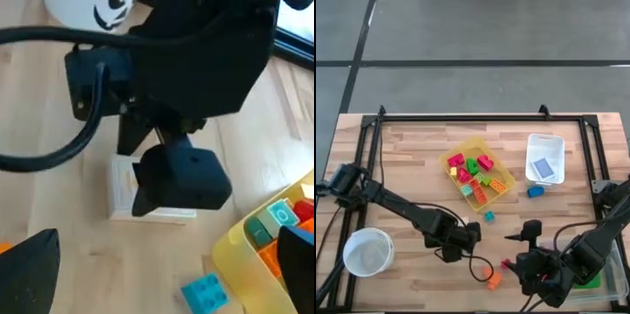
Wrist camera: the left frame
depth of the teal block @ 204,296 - 324mm
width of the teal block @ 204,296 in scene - 40mm
